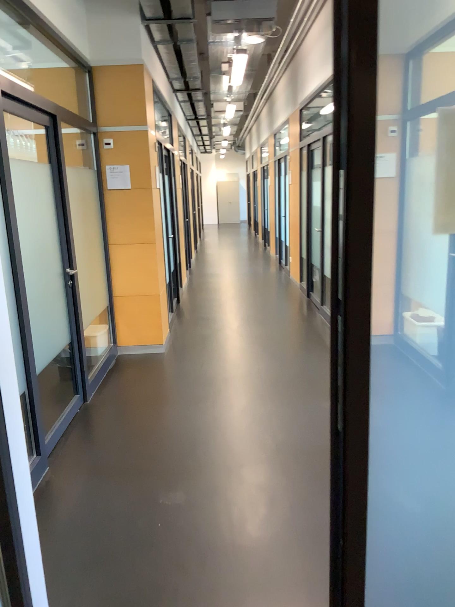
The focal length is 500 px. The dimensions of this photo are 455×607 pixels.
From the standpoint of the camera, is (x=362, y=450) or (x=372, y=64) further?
(x=362, y=450)

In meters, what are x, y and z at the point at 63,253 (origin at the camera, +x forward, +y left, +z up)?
(3.54, 1.14, 0.30)

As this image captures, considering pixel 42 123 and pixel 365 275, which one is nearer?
pixel 365 275

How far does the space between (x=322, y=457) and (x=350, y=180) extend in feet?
6.99

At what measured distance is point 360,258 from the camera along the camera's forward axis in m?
1.24

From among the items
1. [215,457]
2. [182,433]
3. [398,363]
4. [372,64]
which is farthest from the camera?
[182,433]

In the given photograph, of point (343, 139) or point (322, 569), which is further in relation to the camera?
point (322, 569)

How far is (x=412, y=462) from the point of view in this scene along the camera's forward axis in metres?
1.38

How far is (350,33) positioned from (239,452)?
7.93ft

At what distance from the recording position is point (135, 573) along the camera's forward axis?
2.07m

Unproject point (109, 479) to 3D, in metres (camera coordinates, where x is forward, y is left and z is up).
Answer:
(2.77, 0.65, -1.00)

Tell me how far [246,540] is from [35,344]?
250 centimetres

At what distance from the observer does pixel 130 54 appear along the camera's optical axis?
4422 millimetres

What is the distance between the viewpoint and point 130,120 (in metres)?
4.47

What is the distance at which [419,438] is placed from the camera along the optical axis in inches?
53.7

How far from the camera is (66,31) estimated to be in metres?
3.89

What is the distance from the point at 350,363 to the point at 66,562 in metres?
1.62

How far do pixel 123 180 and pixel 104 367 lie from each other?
5.61ft

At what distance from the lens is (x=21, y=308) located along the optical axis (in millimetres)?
2543

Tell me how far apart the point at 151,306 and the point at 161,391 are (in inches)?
44.5

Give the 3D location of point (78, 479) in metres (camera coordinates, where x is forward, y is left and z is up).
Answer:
(2.78, 0.82, -1.00)

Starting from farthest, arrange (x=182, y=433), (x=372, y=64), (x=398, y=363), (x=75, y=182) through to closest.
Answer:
(x=75, y=182), (x=182, y=433), (x=398, y=363), (x=372, y=64)

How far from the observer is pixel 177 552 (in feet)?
7.17
